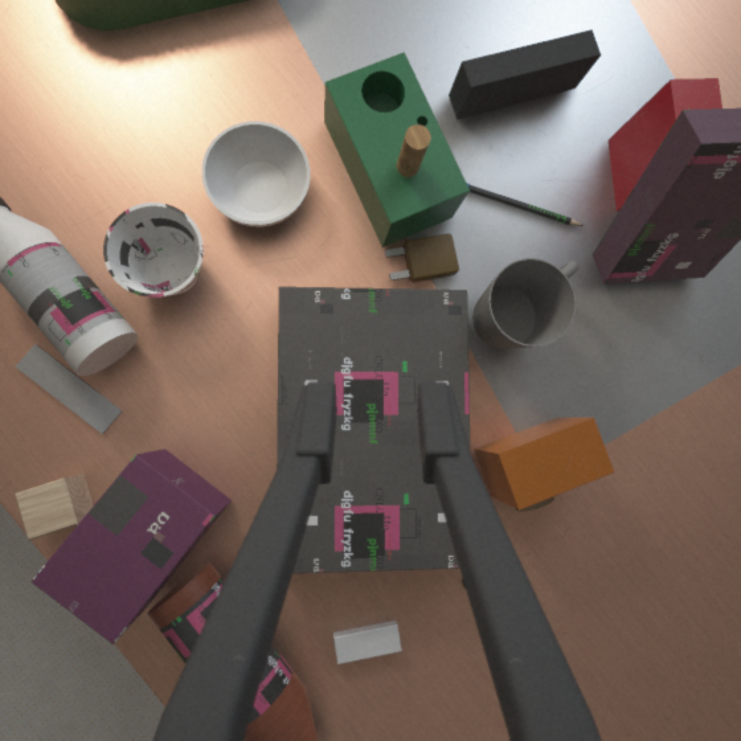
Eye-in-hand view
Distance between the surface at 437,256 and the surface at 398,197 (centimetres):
7.3
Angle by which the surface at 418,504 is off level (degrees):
0
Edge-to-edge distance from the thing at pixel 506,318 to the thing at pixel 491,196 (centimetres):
6.0
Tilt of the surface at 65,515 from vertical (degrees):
88
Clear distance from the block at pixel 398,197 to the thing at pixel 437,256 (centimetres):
0.6
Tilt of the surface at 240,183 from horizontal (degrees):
2
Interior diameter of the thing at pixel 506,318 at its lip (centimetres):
7.1
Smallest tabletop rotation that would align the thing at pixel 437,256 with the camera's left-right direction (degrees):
11
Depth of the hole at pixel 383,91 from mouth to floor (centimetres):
3.1
